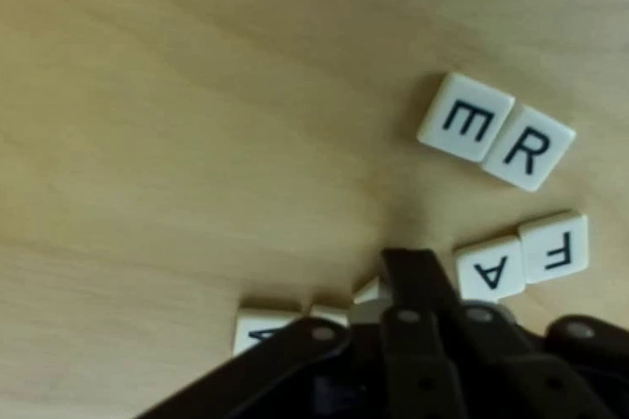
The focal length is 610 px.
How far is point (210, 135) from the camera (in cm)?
15.0
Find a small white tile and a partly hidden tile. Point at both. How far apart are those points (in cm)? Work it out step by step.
Small white tile: pixel (533, 143), depth ≈ 15.6 cm
Partly hidden tile: pixel (258, 318), depth ≈ 17.4 cm
Gap in the image plane ≈ 8.6 cm
Depth gap = 17.4 - 15.6 = 1.8 cm
Total distance = √(gap in the image plane² + depth gap²) = √(8.6² + 1.8²) = 8.8 cm
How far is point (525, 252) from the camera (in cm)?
17.3
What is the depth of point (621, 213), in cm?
17.4
